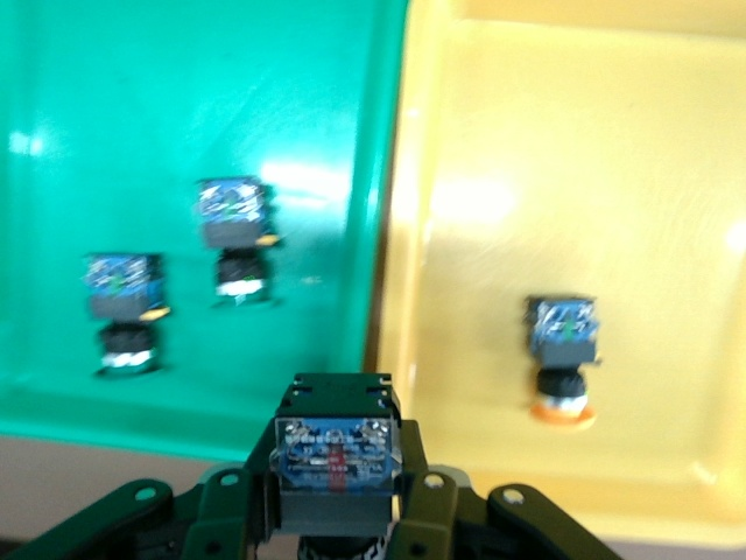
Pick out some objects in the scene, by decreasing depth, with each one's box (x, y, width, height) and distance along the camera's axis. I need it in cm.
yellow plastic tray: [379, 0, 367, 547], 27.7 cm
green plastic tray: [0, 0, 407, 460], 27.4 cm

